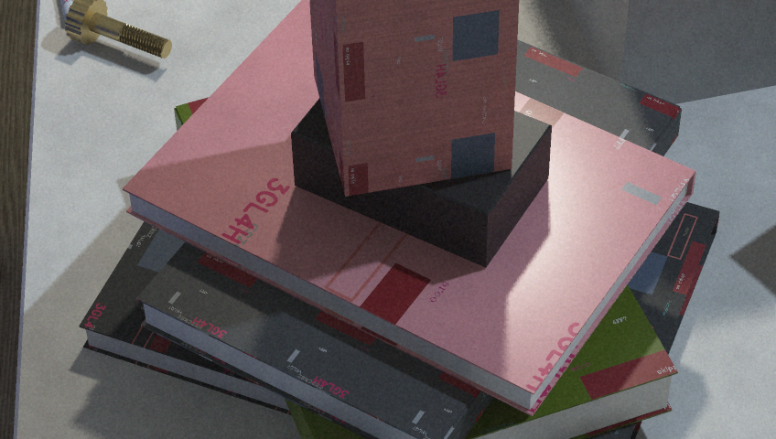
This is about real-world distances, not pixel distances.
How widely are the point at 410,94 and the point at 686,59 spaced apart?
9.43 inches

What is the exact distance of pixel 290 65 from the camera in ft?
3.052

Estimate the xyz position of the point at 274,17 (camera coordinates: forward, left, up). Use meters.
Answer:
(1.060, 0.057, 0.101)

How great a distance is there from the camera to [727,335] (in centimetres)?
92.7

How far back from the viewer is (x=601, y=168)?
888 mm

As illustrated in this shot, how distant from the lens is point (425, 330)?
834mm

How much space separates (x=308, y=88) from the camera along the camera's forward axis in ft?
3.022

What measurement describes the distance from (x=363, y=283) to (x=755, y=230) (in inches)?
8.37

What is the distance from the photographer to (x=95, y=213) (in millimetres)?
978

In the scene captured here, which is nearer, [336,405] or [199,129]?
[336,405]

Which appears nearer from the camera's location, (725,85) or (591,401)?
(591,401)

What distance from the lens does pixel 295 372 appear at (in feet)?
2.758

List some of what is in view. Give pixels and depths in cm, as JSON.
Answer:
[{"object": "bolt", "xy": [97, 23], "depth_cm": 103.7}]

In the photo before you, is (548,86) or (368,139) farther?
(548,86)

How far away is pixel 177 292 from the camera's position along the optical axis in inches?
34.18

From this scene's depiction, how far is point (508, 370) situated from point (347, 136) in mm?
111

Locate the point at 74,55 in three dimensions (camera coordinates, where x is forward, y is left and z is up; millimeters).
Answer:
(1045, 155, 81)

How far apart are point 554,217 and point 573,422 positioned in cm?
8.4
